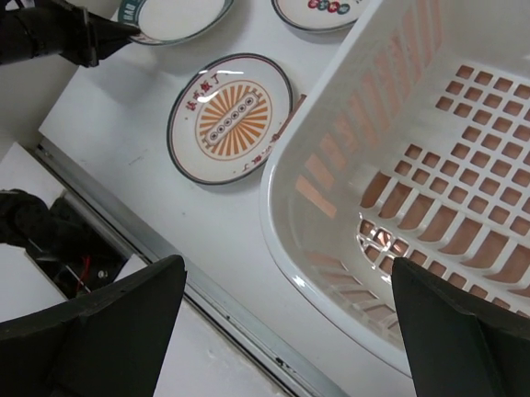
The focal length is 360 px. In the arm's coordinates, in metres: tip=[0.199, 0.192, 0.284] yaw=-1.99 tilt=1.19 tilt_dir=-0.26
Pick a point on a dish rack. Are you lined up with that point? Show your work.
Dish rack: pixel (434, 149)
Going straight down, the gripper lands at: (376, 297)
Offset right in the image ~ 0.064 m
Offset up in the image ~ 0.161 m
Image right, in the arm's axes = (cos(yaw), sin(yaw)) = (cos(-1.99), sin(-1.99)) = (-0.407, -0.913)
Image up, in the arm's axes = (-sin(yaw), cos(yaw)) = (0.913, -0.407)
Move = offset right * image right + offset up * image up = 0.064 * (-0.407, -0.913) + 0.161 * (0.913, -0.407) = (0.121, -0.124) m
Target = tip + move = (0.199, 0.192) + (0.121, -0.124) = (0.320, 0.068) m
Distance to move = sqrt(0.121**2 + (-0.124)**2) = 0.173 m
Lined up (within 0.02 m)? 0.173 >= 0.02, so no
